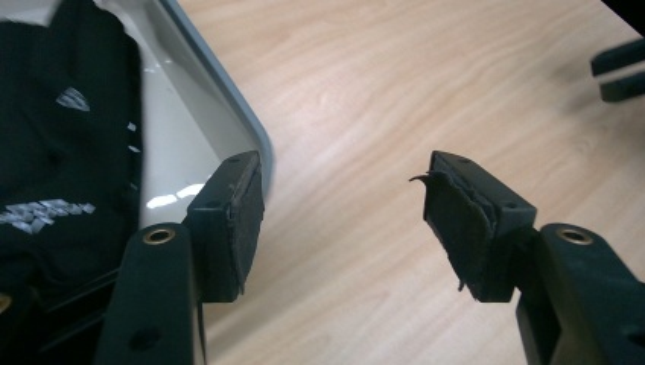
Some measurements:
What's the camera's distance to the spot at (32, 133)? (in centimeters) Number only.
18

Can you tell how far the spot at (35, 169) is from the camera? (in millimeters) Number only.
178

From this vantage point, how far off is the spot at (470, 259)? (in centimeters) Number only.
8

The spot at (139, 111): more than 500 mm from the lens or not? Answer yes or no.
No.

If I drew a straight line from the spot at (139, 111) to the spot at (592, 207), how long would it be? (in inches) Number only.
15

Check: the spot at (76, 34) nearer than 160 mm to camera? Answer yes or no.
No.

